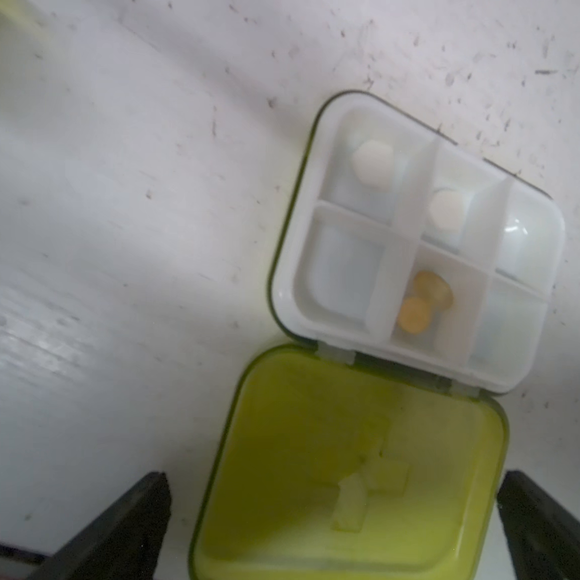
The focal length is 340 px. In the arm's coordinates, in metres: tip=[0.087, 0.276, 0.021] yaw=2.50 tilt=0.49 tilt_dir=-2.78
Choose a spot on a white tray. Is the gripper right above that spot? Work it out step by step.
White tray: pixel (359, 236)
Going straight down, the gripper lands at: (322, 458)
Gap right in the image ≈ 0.011 m
Gap up in the image ≈ 0.068 m
Image right, in the arm's axes = (cos(yaw), sin(yaw)) = (cos(2.50), sin(2.50)) = (-0.801, 0.598)
Image up, in the arm's axes = (-sin(yaw), cos(yaw)) = (-0.598, -0.801)
Move = gap right × image right + gap up × image up = 0.011 × (-0.801, 0.598) + 0.068 × (-0.598, -0.801) = (-0.049, -0.048) m
New position = tip + move = (0.087, 0.276) + (-0.049, -0.048) = (0.038, 0.228) m
Distance to move = √((-0.049)² + (-0.048)²) = 0.069 m
Lined up (within 0.02 m)? 0.069 ≥ 0.02, so no
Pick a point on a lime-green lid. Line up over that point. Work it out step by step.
Lime-green lid: pixel (319, 412)
Going straight down, the gripper lands at: (322, 458)
Gap right in the image ≈ -0.001 m
Gap up in the image ≈ 0.014 m
Image right, in the arm's axes = (cos(yaw), sin(yaw)) = (cos(2.50), sin(2.50)) = (-0.801, 0.598)
Image up, in the arm's axes = (-sin(yaw), cos(yaw)) = (-0.598, -0.801)
Move = gap right × image right + gap up × image up = -0.001 × (-0.801, 0.598) + 0.014 × (-0.598, -0.801) = (-0.008, -0.012) m
New position = tip + move = (0.087, 0.276) + (-0.008, -0.012) = (0.079, 0.264) m
Distance to move = √((-0.008)² + (-0.012)²) = 0.014 m
Lined up before moving (within 0.02 m)? 0.014 < 0.02, so yes
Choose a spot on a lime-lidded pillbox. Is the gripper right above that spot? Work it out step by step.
Lime-lidded pillbox: pixel (349, 399)
Going straight down, the gripper lands at: (322, 458)
Gap right in the image ≈ 0.010 m
Gap up in the image ≈ 0.017 m
Image right, in the arm's axes = (cos(yaw), sin(yaw)) = (cos(2.50), sin(2.50)) = (-0.801, 0.598)
Image up, in the arm's axes = (-sin(yaw), cos(yaw)) = (-0.598, -0.801)
Move = gap right × image right + gap up × image up = 0.010 × (-0.801, 0.598) + 0.017 × (-0.598, -0.801) = (-0.018, -0.008) m
New position = tip + move = (0.087, 0.276) + (-0.018, -0.008) = (0.069, 0.268) m
Distance to move = √((-0.018)² + (-0.008)²) = 0.01970 m
Lined up (within 0.02 m)? 0.01970 < 0.02, so yes
